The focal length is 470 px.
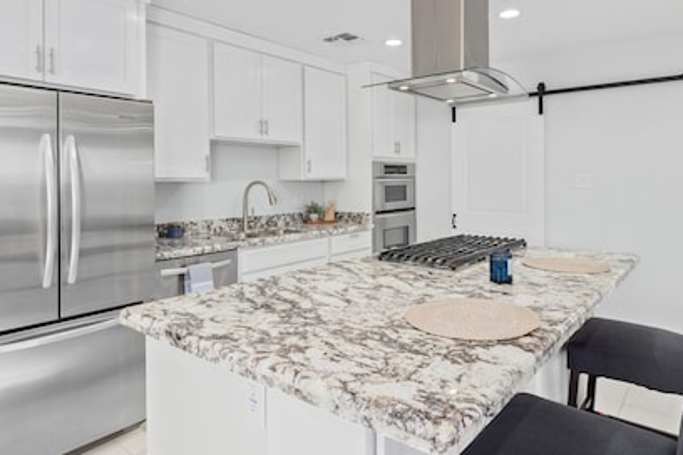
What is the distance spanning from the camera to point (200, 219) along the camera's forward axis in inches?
142

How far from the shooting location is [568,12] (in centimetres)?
288

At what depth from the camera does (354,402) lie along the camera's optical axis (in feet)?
2.88

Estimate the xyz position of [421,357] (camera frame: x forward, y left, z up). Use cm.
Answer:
(107, -18, -28)

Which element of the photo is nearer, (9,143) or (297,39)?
(9,143)

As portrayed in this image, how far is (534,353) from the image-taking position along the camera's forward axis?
1054 millimetres

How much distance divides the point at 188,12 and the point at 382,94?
1.87 m

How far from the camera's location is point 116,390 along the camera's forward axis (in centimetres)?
253

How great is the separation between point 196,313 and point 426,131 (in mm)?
3730

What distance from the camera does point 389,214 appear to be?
14.4 feet

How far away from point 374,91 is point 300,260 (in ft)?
5.56

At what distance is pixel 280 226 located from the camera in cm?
416

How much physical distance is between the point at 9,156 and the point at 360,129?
108 inches

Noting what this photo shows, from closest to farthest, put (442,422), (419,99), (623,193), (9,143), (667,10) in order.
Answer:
(442,422)
(9,143)
(667,10)
(623,193)
(419,99)

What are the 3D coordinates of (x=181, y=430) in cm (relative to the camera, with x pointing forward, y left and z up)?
(148, 47, -59)

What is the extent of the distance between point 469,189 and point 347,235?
1.33 metres

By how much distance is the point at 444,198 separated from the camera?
475 centimetres

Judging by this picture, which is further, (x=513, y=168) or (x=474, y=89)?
(x=513, y=168)

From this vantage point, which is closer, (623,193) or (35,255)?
(35,255)

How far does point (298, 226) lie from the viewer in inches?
165

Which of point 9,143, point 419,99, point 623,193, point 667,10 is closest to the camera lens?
point 9,143

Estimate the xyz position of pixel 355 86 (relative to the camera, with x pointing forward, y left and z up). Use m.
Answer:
(4.23, -0.14, 1.33)

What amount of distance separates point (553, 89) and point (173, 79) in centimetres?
307
